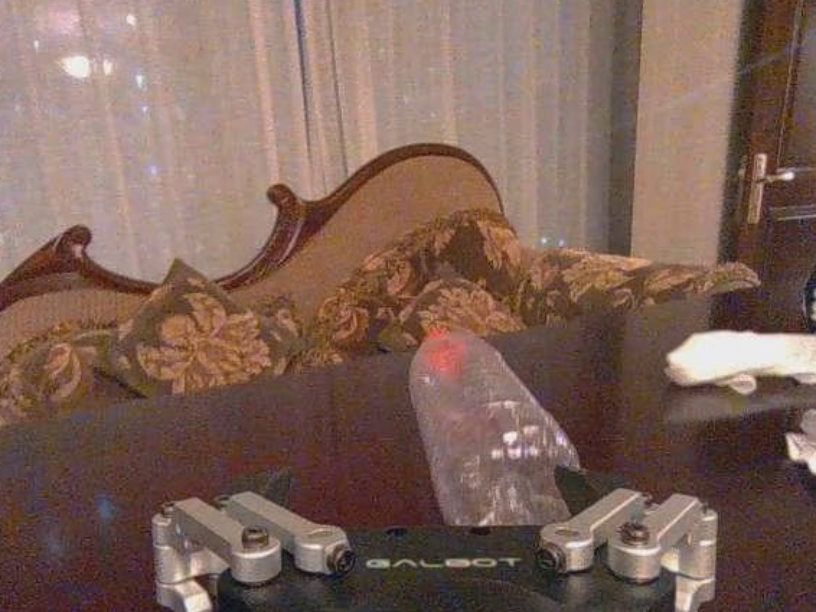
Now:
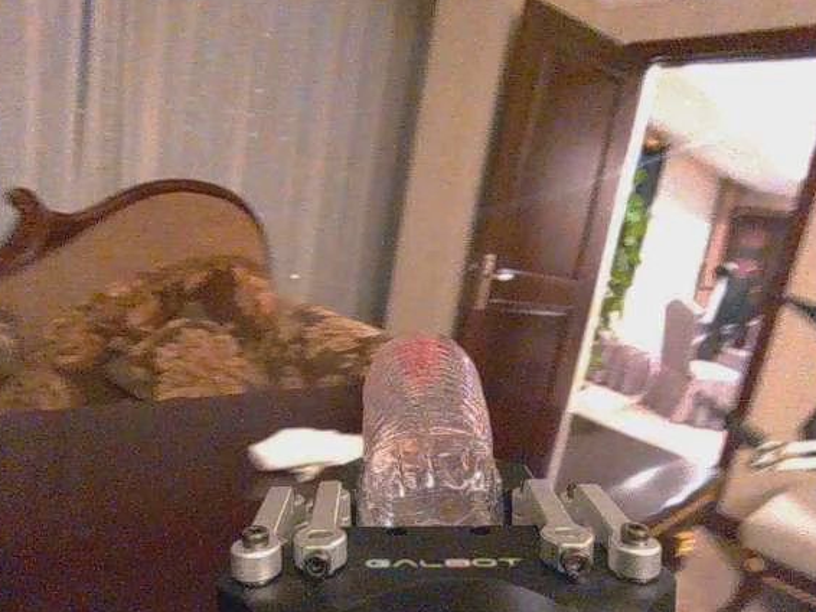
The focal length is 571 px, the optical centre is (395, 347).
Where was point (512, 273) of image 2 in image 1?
[794, 172]
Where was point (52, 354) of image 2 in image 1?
[329, 331]
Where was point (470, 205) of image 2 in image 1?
[725, 99]
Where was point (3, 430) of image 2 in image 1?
[378, 374]
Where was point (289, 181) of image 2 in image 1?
[501, 129]
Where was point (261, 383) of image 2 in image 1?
[526, 335]
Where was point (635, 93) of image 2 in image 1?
out of view
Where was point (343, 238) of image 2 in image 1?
[566, 178]
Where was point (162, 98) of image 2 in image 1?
[371, 76]
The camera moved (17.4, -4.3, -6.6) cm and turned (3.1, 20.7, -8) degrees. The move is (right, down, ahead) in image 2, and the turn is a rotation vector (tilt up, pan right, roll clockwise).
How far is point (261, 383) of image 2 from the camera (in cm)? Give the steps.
In image 1: (526, 335)
Lens distortion: small
With the camera's turn undone = (526, 335) rotated by (-3.1, -20.7, 8) degrees = (316, 370)
Parallax in x = 316 - 261 = 55 px
Pixels from centre = 316 - 395 = -79 px
Depth = (focal length * move right - pixels from centre * move ahead) / parallax = (571 * 17.4 - (-79) * (-6.6)) / 55 = (9935.4 - 521.4) / 55 = 9414 / 55 = 171.2 cm
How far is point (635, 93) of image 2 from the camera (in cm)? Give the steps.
In image 1: out of view, so can't triangulate
Depth by eye ~ 270.2 cm
